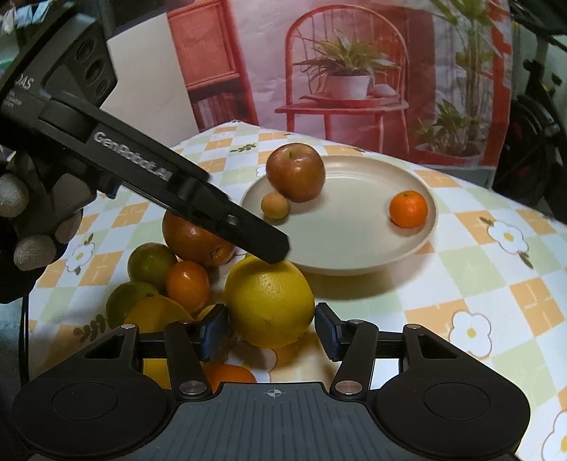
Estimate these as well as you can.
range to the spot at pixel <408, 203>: 22 centimeters
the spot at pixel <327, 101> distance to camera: 76 centimeters
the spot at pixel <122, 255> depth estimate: 28 centimeters
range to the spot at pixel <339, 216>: 26 centimeters
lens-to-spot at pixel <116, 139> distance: 8 centimeters
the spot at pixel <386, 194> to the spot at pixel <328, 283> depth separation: 7 centimeters
